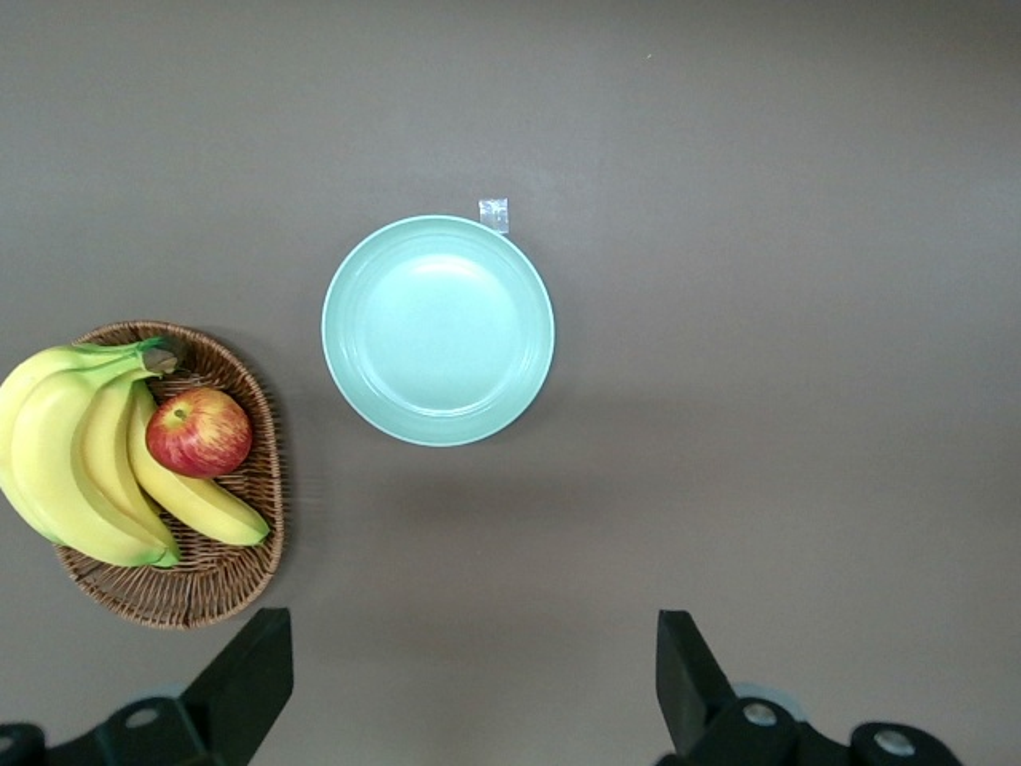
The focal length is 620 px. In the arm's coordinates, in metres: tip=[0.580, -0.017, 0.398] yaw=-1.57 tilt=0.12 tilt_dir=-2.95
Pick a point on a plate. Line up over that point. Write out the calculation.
Plate: at (439, 331)
Where the gripper would land: (493, 369)
Error right in the picture ≈ -0.047 m
Error up in the picture ≈ 0.036 m
Picture right, in the arm's axes = (cos(yaw), sin(yaw)) = (cos(-1.57), sin(-1.57)) = (0.001, -1.000)
Picture up, in the arm's axes = (-sin(yaw), cos(yaw)) = (1.000, 0.001)
Move = error right · picture right + error up · picture up = -0.047 · (0.001, -1.000) + 0.036 · (1.000, 0.001) = (0.036, 0.047) m
Goal = tip + move = (0.580, -0.017) + (0.036, 0.047) = (0.616, 0.030) m
Length of the move = √(0.036² + 0.047²) = 0.059 m
Lined up before moving (within 0.02 m)? 0.059 ≥ 0.02, so no
